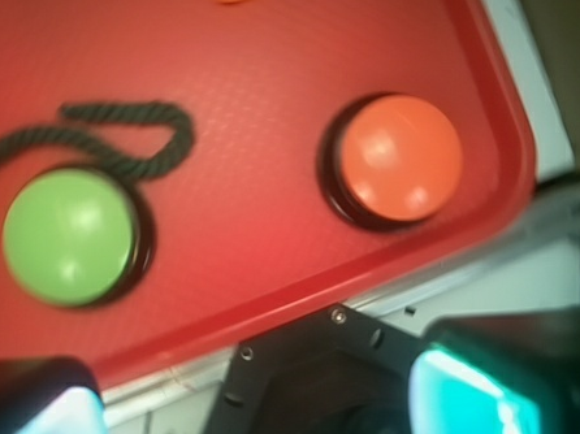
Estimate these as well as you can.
Question: Seen from the camera, which is farther off, the green button at (x=69, y=225) or the red tray?
Answer: The red tray.

Question: To pick up the green button at (x=69, y=225), how wide is it across?
Answer: 7.3 cm.

Question: Not the length, the width: how wide is the orange-topped button at (x=393, y=155)?
Answer: 7.9 cm.

